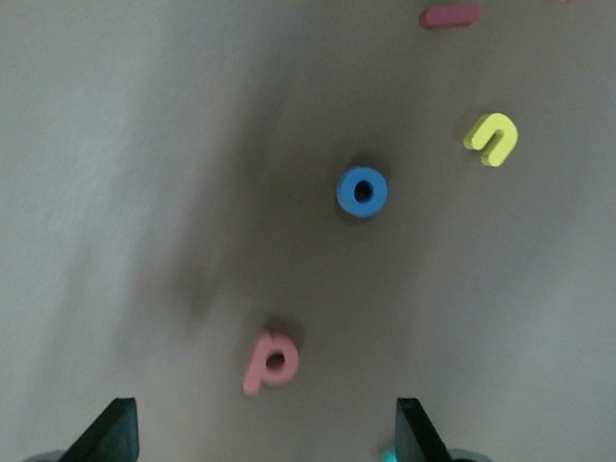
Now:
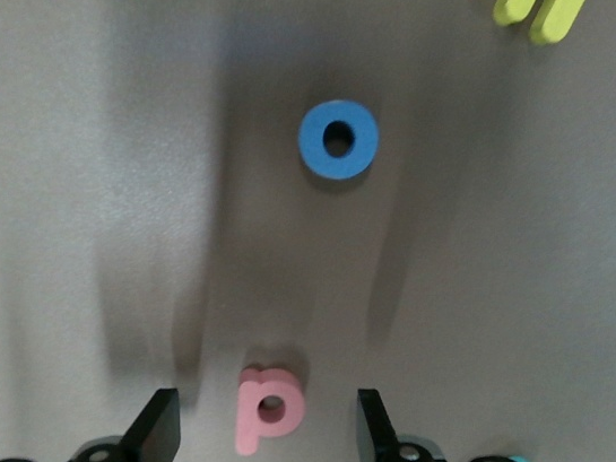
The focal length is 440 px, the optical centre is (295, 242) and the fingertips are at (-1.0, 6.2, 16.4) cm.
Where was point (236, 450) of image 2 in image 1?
[243, 389]
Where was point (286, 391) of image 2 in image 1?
[288, 352]
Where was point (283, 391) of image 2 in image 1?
[287, 350]
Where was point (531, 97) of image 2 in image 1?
[476, 194]
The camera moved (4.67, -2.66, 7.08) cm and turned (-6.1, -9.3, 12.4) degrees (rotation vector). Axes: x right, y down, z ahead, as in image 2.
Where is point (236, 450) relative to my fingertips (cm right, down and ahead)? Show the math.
In image 1: (243, 389)
Lens distortion: small
Without the rotation = (243, 389) rotated by (6.1, 9.3, -12.4) degrees = (341, 339)
Shift in y = 339 − 450 = -111 px
Pixels from centre = 339 − 242 = 97 px
Depth = (focal length × move down − pixels from centre × move ahead) / shift = (440 × (-2.66) − 97 × 7.08) / (-111) = (-1170.4 − 686.76) / (-111) = -1857.16 / (-111) = 16.7 cm
Right of the camera = (x − centre x) × depth / focal length = (236 − 295) × 16.7 / 440 = -2.2 cm
Down from the camera = (y − centre y) × depth / focal length = (450 − 242) × 16.7 / 440 = 7.9 cm
From the fingertips = (right, down, depth) − fingertips = (-2.2, 7.9, 16.7) − (-1.0, 6.2, 16.4) = (-1.2, 1.7, 0.3) cm
Would the fingertips close on that exact spot? maybe
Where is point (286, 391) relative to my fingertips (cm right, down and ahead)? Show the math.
In image 1: (288, 352)
Lens distortion: small
Without the rotation = (288, 352) rotated by (6.1, 9.3, -12.4) degrees = (378, 296)
Shift in y = 296 − 391 = -95 px
Pixels from centre = 296 − 242 = 54 px
Depth = (focal length × move down − pixels from centre × move ahead) / shift = (440 × (-2.66) − 54 × 7.08) / (-95) = (-1170.4 − 382.32) / (-95) = -1552.72 / (-95) = 16.3 cm
Right of the camera = (x − centre x) × depth / focal length = (286 − 295) × 16.3 / 440 = -0.3 cm
Down from the camera = (y − centre y) × depth / focal length = (391 − 242) × 16.3 / 440 = 5.5 cm
From the fingertips = (right, down, depth) − fingertips = (-0.3, 5.5, 16.3) − (-1.0, 6.2, 16.4) = (0.7, -0.7, -0.1) cm
Would the fingertips close on that exact spot? yes
